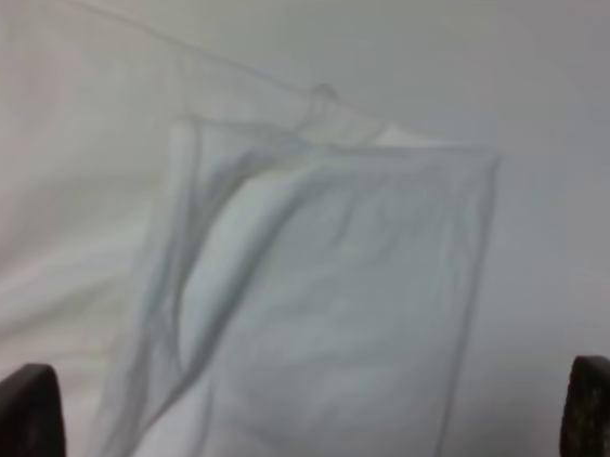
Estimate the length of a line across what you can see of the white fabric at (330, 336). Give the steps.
Actual span ~ 17.5 cm
Edge pixels: (138, 293), (454, 365)
Apparent span = sqrt((454 - 138)**2 + (365 - 293)**2) = 324 px
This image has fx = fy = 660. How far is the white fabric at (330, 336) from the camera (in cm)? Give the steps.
Distance = focal length * actual span / apparent span = 660 * 17.5 / 324 = 35.6 cm
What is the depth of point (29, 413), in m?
0.110
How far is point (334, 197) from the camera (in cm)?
33.8
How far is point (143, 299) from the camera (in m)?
0.318
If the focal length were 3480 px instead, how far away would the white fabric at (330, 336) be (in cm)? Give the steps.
Distance = focal length * actual span / apparent span = 3480 * 17.5 / 324 = 188.0 cm
